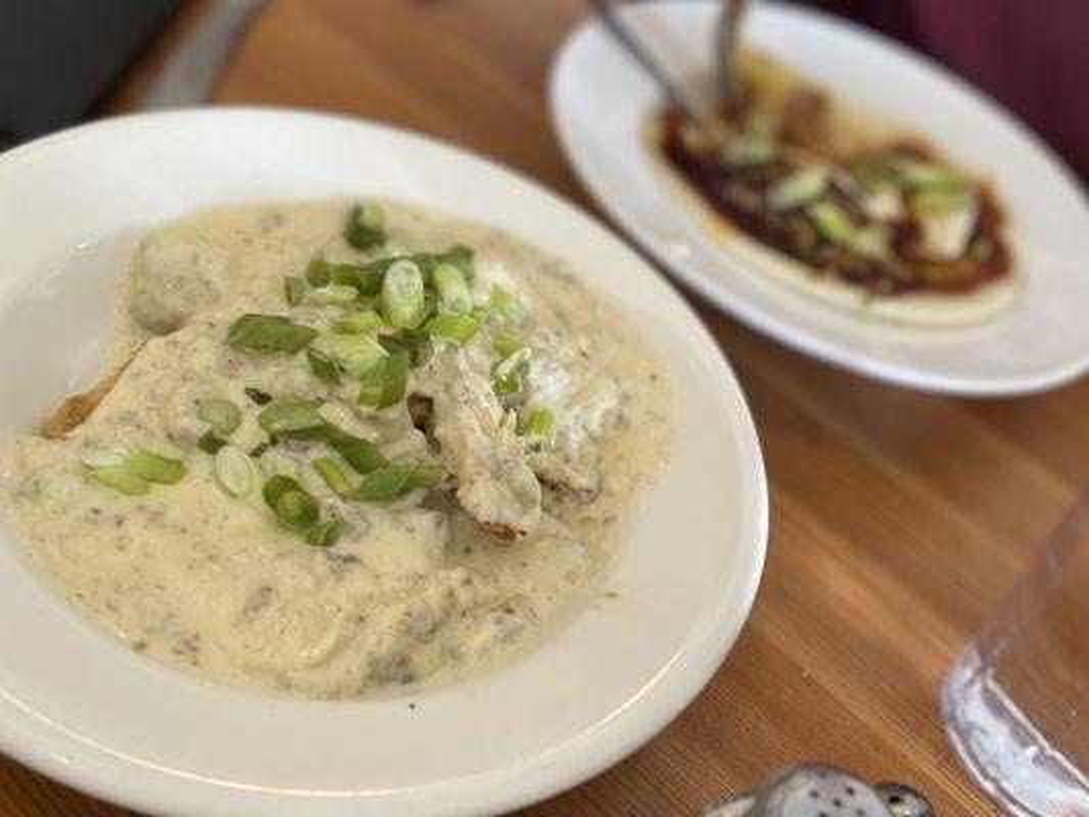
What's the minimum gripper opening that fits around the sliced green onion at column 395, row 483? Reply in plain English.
It measures about 1.0 centimeters.
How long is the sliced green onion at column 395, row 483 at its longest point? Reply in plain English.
My estimate is 2.8 centimeters.
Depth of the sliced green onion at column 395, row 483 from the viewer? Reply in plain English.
56.5 centimeters, roughly.
